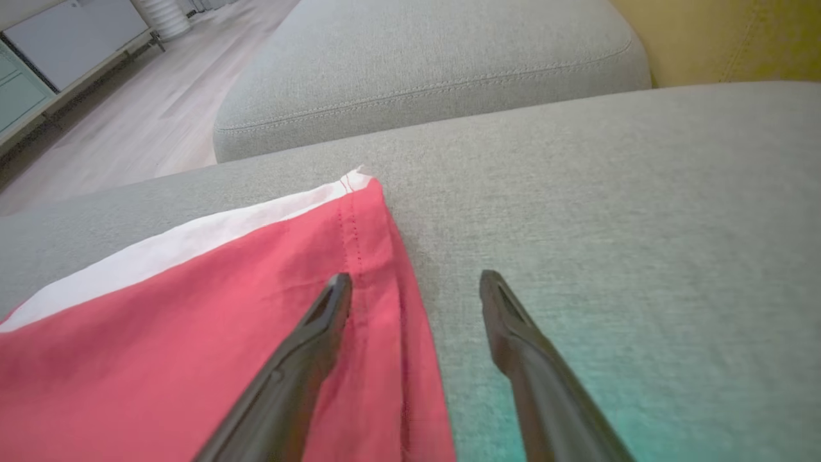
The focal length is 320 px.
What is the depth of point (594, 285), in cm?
11.9
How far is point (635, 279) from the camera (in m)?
0.12
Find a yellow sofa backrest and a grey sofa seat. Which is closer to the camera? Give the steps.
Yellow sofa backrest: at (716, 40), depth ~ 27.9 cm
Grey sofa seat: at (369, 66), depth ~ 36.2 cm
Compare the depths: 27.9 < 36.2
Closer to the camera: yellow sofa backrest
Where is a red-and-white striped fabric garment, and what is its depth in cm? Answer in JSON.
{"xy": [138, 345], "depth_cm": 12.3}
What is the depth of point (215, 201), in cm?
21.3
